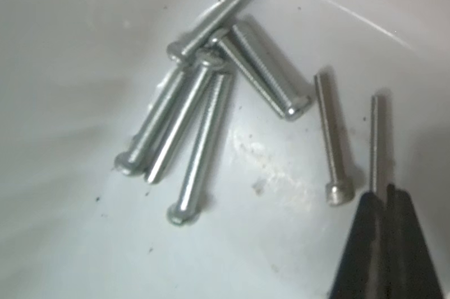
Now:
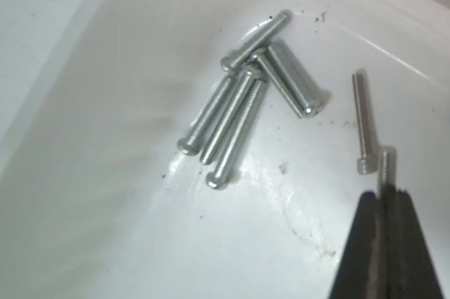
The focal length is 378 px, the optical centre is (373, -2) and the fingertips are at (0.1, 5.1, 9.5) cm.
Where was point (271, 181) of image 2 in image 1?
[242, 204]
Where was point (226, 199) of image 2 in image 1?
[183, 228]
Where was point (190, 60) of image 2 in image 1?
[125, 50]
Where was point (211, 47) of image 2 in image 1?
[155, 31]
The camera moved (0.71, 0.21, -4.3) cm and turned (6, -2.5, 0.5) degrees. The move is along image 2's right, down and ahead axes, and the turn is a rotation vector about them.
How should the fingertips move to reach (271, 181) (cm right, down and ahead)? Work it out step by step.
Same point in image 1: (242, 204)
Lens distortion: small
With the camera's turn undone = (242, 204) rotated by (-6, 2.5, -0.5) degrees = (254, 256)
Shift in y = 256 − 181 = 75 px
Pixels from centre = 256 − (-2) = 258 px
Depth = (focal length × move down − pixels from centre × move ahead) / shift = (378 × 0.21 − 258 × (-4.3)) / 75 = (79.38 − (-1109.4)) / 75 = 1188.78 / 75 = 15.9 cm
Right of the camera ≈ -4.3 cm
Down from the camera ≈ 7.2 cm
Offset = (right, down, depth) − fingertips = (-4.3, 7.2, 15.9) − (0.1, 5.1, 9.5) = (-4.4, 2.1, 6.4) cm
Between the fingers? no
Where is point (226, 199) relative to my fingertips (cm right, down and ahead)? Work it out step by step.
Same point in image 1: (183, 228)
Lens distortion: small
With the camera's turn undone = (183, 228) rotated by (-6, 2.5, -0.5) degrees = (193, 282)
Shift in y = 282 − 199 = 83 px
Pixels from centre = 282 − (-2) = 284 px
Depth = (focal length × move down − pixels from centre × move ahead) / shift = (378 × 0.21 − 284 × (-4.3)) / 83 = (79.38 − (-1221.2)) / 83 = 1300.58 / 83 = 15.7 cm
Right of the camera ≈ -6.1 cm
Down from the camera ≈ 7.8 cm
Offset = (right, down, depth) − fingertips = (-6.1, 7.8, 15.7) − (0.1, 5.1, 9.5) = (-6.2, 2.7, 6.2) cm
Between the fingers? no
